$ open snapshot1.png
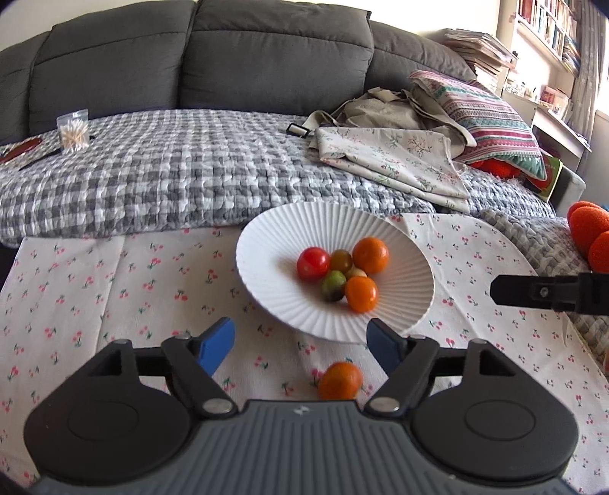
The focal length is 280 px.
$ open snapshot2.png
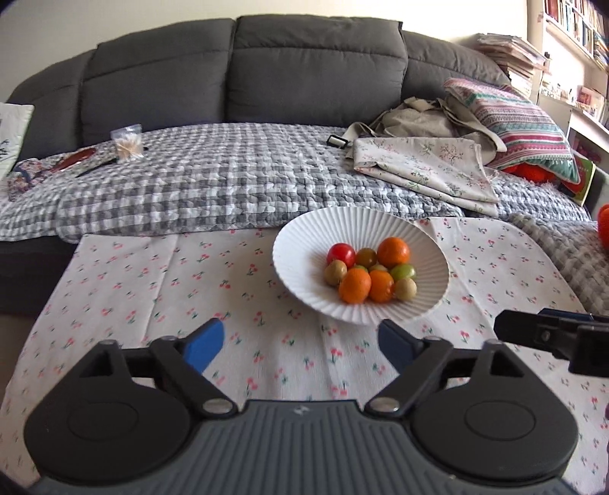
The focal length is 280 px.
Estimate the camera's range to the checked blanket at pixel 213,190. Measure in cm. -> 42.7
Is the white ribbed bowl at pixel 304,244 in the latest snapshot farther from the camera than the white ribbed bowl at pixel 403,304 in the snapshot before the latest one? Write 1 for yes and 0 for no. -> 1
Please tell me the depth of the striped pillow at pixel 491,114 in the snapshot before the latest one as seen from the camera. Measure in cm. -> 56.3
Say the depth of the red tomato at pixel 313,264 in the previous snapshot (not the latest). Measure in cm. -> 29.6
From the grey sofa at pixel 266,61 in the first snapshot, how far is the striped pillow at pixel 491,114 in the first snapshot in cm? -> 64.9
